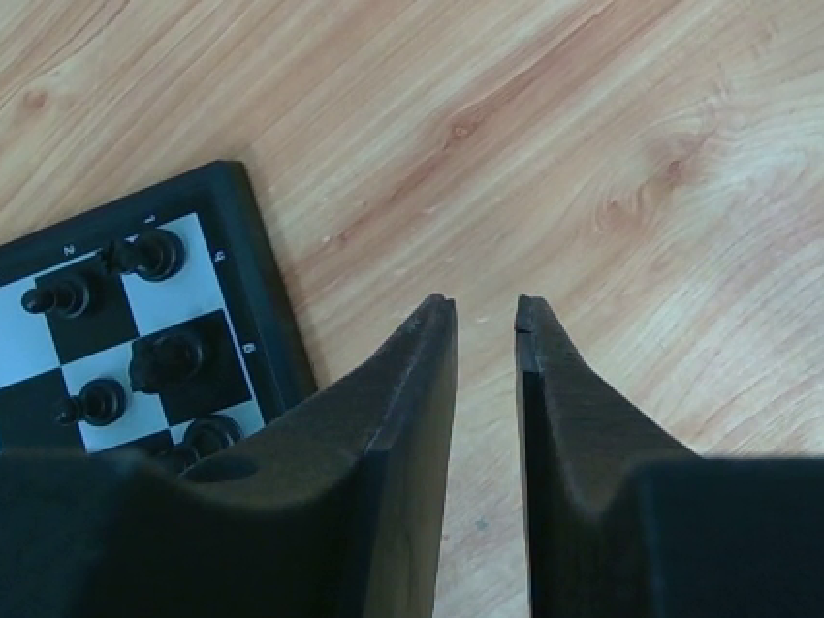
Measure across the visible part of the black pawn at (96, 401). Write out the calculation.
Actual size ≈ 2.0 cm
Endpoints: (59, 401), (125, 401)
Apparent size = 125 - 59 = 66 px
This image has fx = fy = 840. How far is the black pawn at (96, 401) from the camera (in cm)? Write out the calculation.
Depth = focal length · actual size / apparent size = 840 · 2.0 / 66 = 25.5 cm
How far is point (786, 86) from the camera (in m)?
0.262
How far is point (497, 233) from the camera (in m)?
0.276
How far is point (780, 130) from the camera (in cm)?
26.2
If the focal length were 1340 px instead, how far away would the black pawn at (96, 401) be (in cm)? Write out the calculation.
Depth = focal length · actual size / apparent size = 1340 · 2.0 / 66 = 40.6 cm
